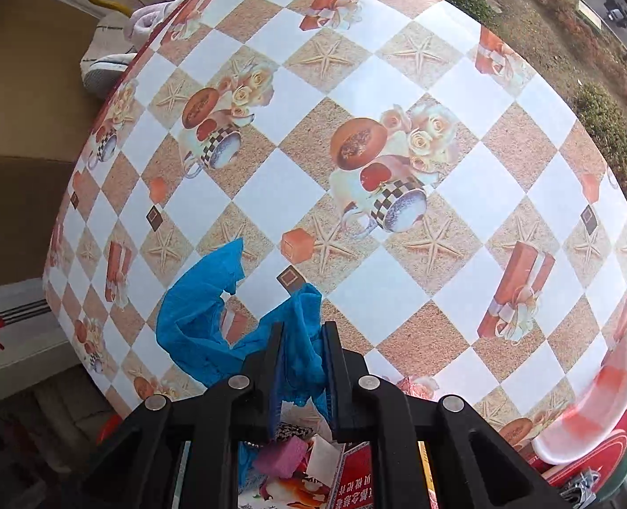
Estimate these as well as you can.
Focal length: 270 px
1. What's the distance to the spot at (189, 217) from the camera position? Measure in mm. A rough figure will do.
262 millimeters
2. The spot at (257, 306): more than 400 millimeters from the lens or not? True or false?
false
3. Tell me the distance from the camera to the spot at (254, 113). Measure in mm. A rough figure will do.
234 millimeters
